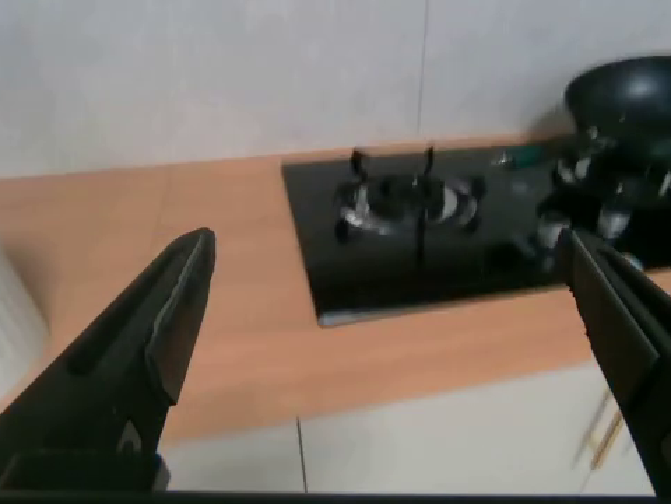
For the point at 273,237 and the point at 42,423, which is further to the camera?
the point at 273,237

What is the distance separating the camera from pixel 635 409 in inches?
3.46

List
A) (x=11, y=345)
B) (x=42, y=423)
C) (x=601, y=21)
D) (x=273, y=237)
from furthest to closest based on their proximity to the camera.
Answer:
(x=601, y=21) > (x=273, y=237) > (x=11, y=345) > (x=42, y=423)

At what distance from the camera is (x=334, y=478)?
52.1 cm

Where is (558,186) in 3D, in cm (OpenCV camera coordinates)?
(35.9, -10.4, 72.0)

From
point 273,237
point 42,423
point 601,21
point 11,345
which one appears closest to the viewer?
point 42,423

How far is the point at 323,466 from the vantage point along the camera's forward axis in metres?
0.50

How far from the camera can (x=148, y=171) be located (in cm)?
80.8

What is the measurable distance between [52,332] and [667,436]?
54.3 cm

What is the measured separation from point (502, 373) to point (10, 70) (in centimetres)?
83.7

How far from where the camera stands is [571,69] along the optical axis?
35.81 inches

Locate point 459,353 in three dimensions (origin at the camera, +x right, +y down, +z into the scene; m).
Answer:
(0.126, 0.103, 0.460)

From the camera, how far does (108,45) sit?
2.410ft

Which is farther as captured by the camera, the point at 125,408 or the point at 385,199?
the point at 385,199

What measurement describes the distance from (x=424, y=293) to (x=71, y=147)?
2.230ft

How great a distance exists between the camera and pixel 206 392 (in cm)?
41.9

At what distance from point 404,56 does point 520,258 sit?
46.0 centimetres

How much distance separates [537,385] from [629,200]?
0.33 meters

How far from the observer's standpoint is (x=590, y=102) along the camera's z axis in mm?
707

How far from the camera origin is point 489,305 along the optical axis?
1.679 ft

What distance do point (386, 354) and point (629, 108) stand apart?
0.60 m

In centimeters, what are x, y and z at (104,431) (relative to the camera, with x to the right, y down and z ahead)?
(-3.6, 2.8, 7.2)
